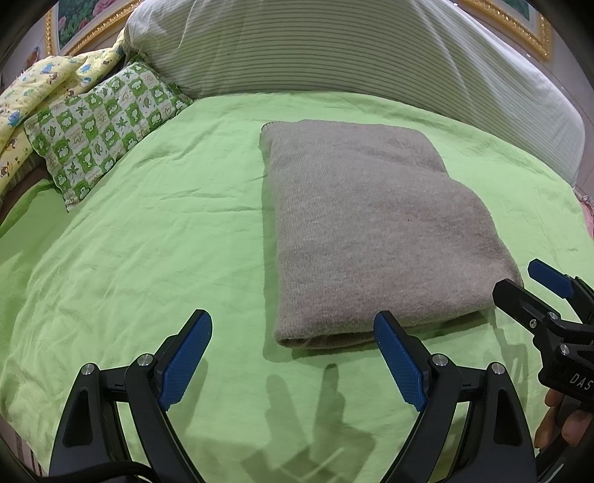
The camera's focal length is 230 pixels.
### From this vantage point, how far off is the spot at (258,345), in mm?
163 millimetres.

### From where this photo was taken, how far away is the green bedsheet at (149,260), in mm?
209 millimetres.

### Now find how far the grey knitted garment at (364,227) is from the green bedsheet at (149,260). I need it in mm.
214 millimetres.

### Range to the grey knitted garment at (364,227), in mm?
164 millimetres.

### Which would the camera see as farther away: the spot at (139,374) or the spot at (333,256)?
The spot at (333,256).

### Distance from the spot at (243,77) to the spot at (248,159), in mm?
253 millimetres.

